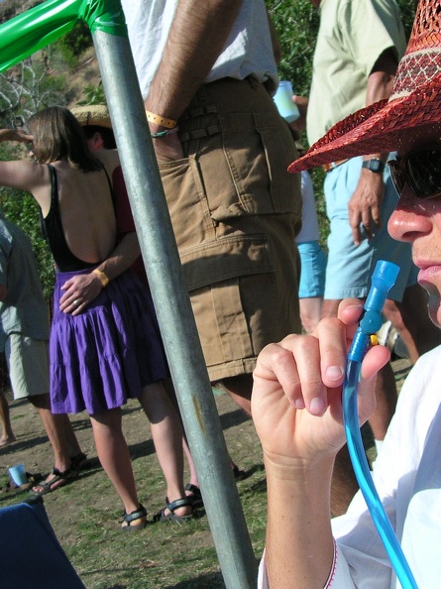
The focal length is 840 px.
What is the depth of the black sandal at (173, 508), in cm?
342.0
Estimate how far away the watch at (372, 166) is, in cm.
235.0
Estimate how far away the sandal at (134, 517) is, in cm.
337.0
